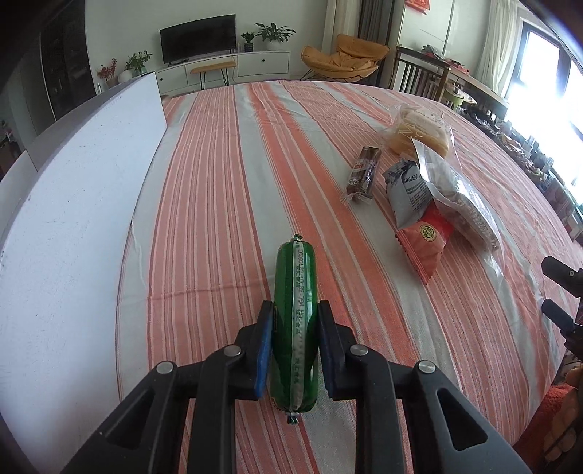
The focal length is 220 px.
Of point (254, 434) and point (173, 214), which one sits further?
point (173, 214)

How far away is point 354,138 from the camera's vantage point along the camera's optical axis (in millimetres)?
254

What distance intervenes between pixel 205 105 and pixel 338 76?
166.7 cm

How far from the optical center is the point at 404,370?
6.7cm

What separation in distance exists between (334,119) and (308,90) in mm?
161

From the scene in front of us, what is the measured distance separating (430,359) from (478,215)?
11.4cm

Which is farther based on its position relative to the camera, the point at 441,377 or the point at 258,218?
the point at 258,218

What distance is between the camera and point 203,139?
0.240 m

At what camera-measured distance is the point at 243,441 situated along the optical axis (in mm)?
84

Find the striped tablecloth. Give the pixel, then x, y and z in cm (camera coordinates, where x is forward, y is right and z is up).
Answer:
[219,204], at (17.5, -6.2, 3.8)

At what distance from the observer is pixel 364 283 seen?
0.466 ft

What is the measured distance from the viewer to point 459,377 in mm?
102

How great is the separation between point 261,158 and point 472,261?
0.747ft

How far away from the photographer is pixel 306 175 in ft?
0.662

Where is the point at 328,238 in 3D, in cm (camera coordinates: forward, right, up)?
(16.1, 2.4, 0.9)

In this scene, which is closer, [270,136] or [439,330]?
[439,330]

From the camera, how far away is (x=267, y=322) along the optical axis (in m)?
0.095

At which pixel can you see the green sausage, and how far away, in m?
(294, 310), 0.101 m

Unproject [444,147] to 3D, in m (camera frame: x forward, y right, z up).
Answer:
(0.194, 0.171, 0.118)
